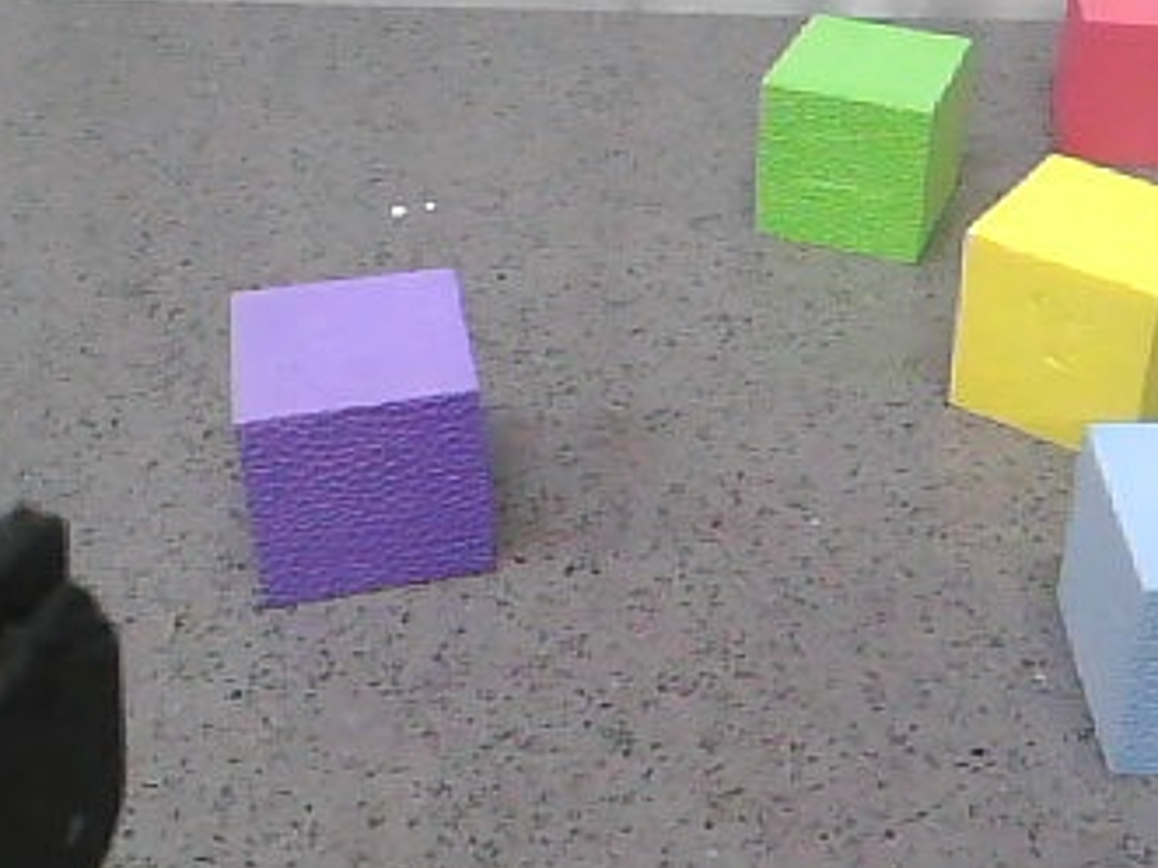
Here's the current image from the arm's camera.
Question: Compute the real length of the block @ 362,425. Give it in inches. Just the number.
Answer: 3.2

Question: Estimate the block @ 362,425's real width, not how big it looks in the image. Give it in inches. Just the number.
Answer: 2.3

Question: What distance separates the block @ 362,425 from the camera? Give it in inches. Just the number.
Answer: 16.6

